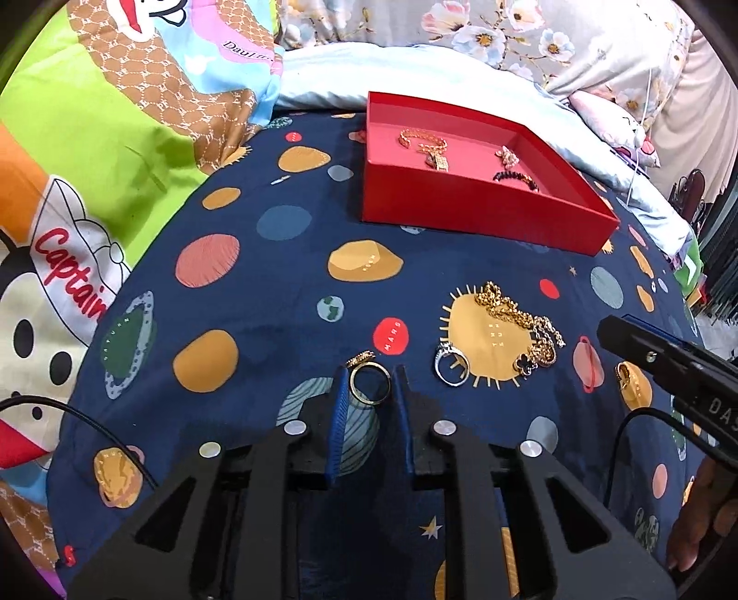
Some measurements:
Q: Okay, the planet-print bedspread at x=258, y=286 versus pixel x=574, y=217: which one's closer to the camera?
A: the planet-print bedspread at x=258, y=286
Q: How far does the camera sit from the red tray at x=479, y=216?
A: 0.194 m
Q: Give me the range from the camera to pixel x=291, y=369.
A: 0.131 m
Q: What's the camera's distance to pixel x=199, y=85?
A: 0.253 m
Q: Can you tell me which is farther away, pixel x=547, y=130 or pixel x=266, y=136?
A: pixel x=547, y=130
